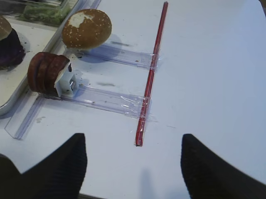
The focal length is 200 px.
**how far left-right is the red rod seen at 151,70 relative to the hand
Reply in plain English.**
For the red rod seen at 151,70: 35 mm right.

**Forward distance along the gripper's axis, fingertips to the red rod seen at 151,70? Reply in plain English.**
The red rod seen at 151,70 is 275 mm ahead.

